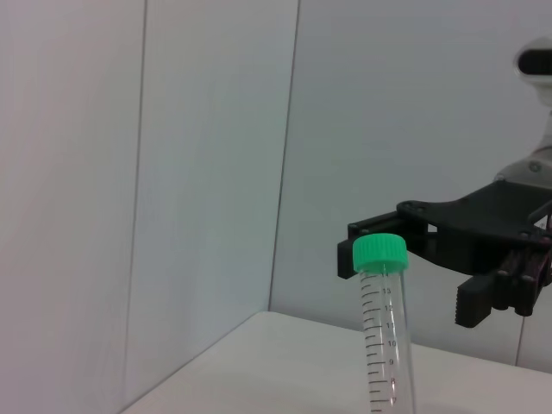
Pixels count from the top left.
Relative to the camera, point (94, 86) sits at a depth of 17.0 inches.
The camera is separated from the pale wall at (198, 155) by 23.8 inches.
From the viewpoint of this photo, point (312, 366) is 27.4 inches away.
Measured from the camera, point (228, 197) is 27.3 inches away.
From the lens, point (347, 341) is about 31.3 inches away.
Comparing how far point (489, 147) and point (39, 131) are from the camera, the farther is point (489, 147).
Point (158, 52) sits 19.8 inches from the camera.
